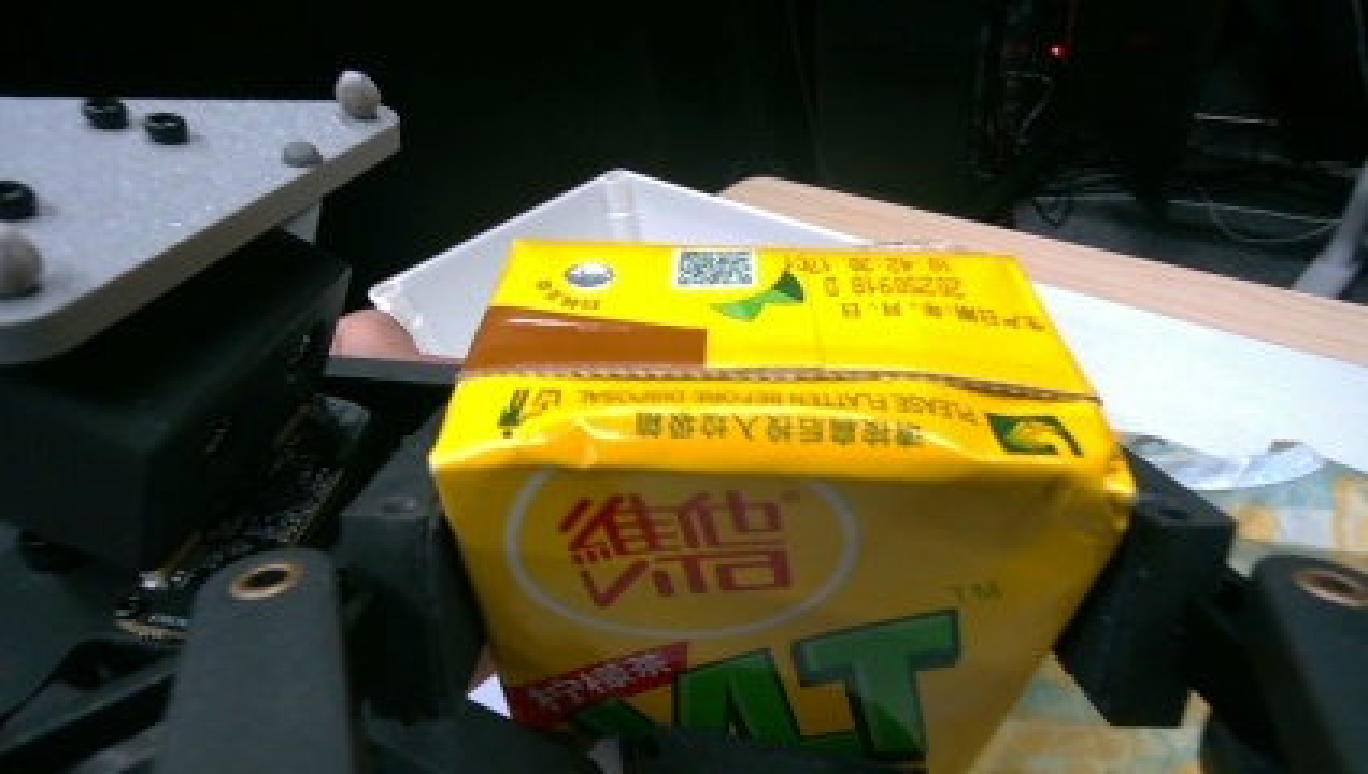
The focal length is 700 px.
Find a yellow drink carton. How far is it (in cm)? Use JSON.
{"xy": [775, 533], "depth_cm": 6.6}
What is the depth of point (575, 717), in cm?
8.5
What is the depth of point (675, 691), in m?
0.081
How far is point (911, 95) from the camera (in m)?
1.469
